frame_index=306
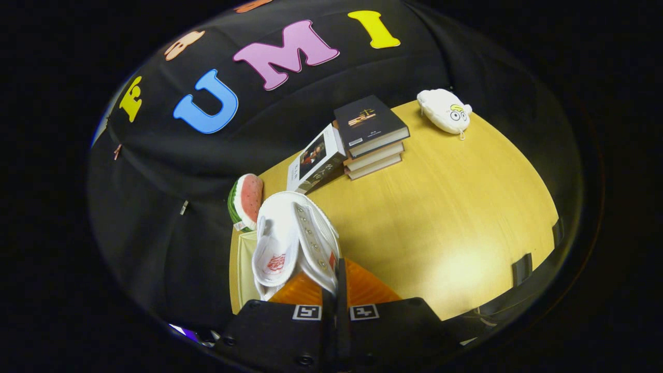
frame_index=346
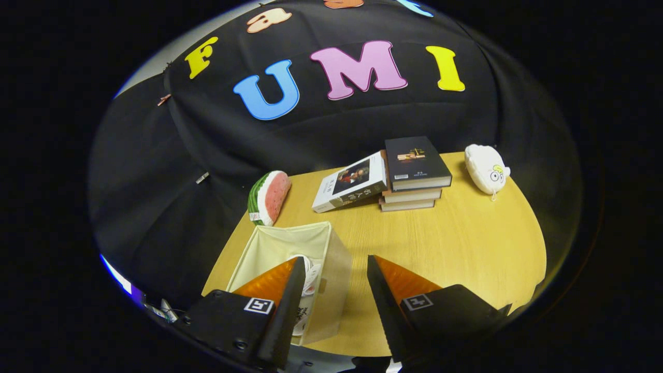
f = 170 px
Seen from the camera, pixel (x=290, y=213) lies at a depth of sixty-two centimetres.
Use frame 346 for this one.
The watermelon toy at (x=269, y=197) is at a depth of fifty-nine centimetres.
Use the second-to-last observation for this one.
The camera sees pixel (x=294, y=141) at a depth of seventy-five centimetres.
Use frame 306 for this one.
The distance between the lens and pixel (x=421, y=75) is fifty-five centimetres.
